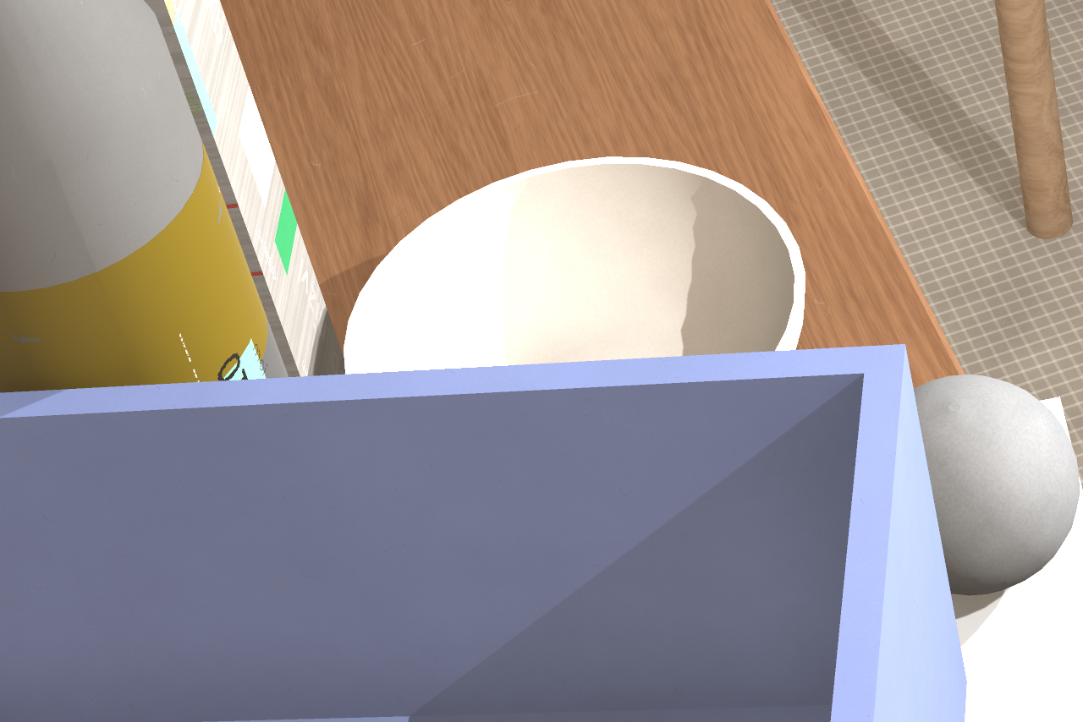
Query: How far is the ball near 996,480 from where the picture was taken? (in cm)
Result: ~79.9cm
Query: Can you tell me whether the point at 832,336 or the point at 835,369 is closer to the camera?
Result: the point at 835,369
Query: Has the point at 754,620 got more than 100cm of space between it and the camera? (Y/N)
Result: N
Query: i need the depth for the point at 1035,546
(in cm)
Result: ~80.8cm
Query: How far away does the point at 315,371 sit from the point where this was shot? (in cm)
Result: ~91.0cm
